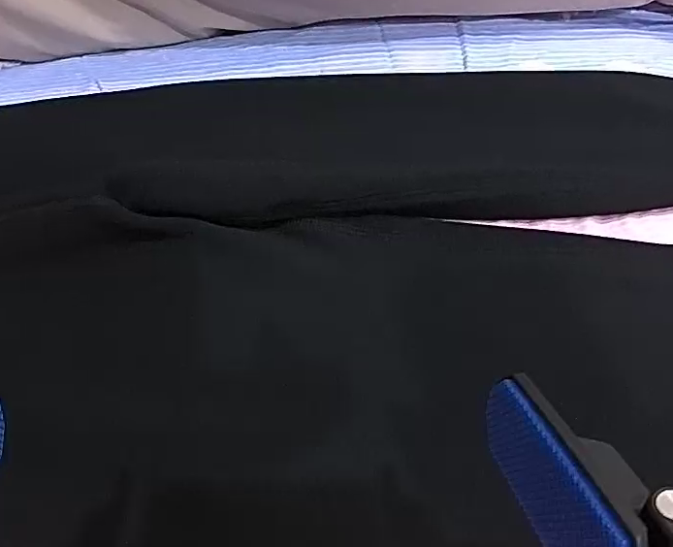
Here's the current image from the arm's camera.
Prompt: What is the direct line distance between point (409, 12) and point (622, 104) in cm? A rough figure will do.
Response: 20 cm.

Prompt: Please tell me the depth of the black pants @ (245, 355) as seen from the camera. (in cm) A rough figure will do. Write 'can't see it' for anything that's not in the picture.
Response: 28 cm.

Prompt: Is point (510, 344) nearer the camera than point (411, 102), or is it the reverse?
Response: Point (510, 344).

